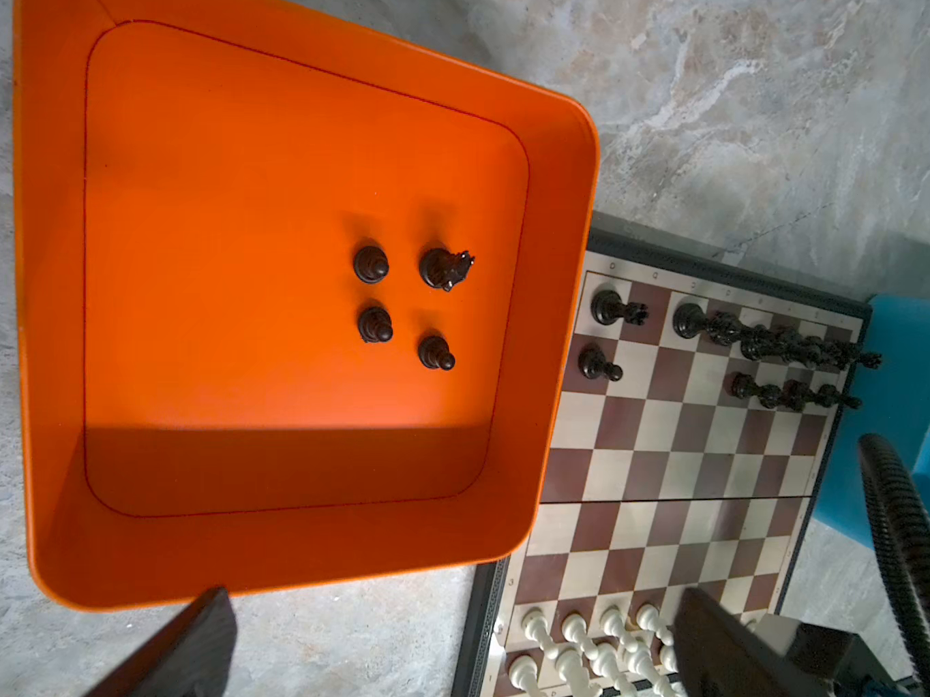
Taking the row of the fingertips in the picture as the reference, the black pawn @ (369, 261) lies above it.
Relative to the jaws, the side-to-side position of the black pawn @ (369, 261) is 35 millimetres to the left.
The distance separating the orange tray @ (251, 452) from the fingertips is 147 millimetres.
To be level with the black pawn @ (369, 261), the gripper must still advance 136 millimetres.
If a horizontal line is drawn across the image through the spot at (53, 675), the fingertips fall above it.
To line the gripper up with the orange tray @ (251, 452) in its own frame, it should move 90 millimetres to the left and 46 millimetres down.
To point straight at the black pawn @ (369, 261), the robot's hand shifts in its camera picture up.
